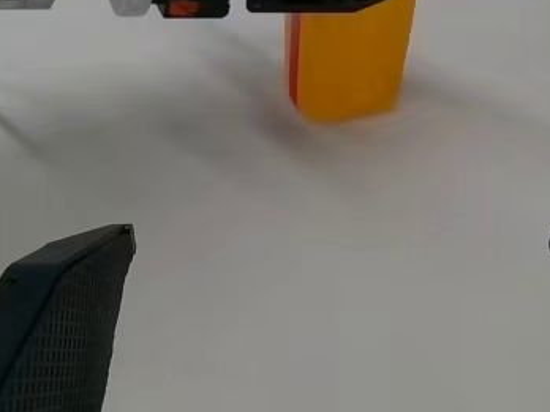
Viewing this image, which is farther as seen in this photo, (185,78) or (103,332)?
(185,78)

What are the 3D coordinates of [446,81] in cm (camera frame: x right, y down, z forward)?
(9.6, -7.0, 34.7)

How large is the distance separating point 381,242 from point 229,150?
0.086 m

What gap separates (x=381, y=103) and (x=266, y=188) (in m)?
0.089

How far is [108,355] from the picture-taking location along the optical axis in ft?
0.300

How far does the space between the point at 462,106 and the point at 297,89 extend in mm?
89

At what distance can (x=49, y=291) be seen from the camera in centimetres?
7.2

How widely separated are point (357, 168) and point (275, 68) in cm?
9.3

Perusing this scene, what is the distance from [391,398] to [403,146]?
0.453 ft

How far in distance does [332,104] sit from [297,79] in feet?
0.071

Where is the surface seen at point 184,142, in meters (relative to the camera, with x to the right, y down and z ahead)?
(-0.043, -0.030, 0.298)

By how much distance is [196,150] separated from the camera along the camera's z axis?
294mm

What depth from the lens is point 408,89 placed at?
34.1cm

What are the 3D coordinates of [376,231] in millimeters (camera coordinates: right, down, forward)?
(42, 10, 260)

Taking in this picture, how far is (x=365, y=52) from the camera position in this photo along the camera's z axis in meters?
0.299

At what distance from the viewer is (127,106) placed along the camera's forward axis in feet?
1.046

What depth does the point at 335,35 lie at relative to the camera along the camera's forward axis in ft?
0.946

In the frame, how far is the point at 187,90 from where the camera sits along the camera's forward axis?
0.331 meters

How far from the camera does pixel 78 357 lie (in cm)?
7.9

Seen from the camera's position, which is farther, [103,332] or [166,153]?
[166,153]
